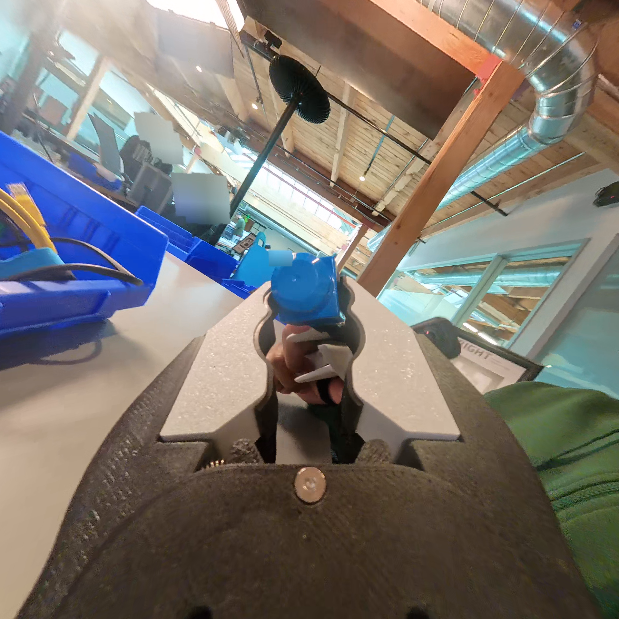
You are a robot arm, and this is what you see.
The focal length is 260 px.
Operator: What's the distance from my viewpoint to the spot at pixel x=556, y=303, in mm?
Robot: 1881 mm
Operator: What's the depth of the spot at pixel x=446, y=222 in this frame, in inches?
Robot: 192.2 in
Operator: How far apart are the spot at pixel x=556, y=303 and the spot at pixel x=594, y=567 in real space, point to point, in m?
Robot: 2.369 m
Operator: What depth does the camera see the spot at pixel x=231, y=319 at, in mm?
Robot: 103 mm
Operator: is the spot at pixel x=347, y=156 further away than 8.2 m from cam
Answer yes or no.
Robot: No
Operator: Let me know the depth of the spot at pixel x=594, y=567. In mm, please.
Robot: 160 mm
